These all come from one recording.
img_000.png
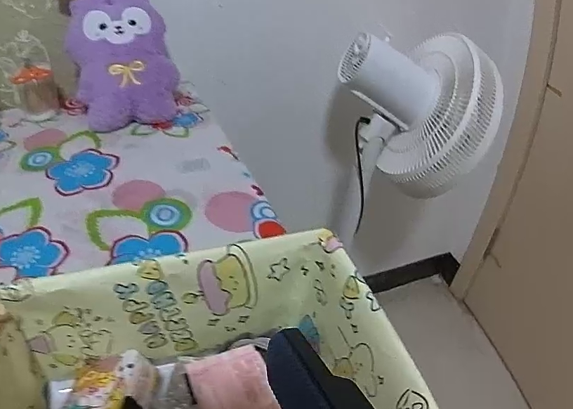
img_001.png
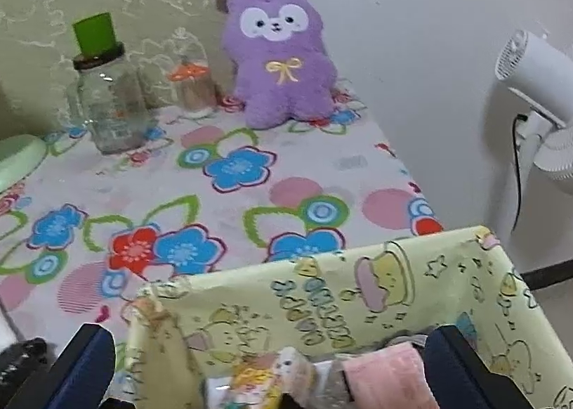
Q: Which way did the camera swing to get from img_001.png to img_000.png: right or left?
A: right
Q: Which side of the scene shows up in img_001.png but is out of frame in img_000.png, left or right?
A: left
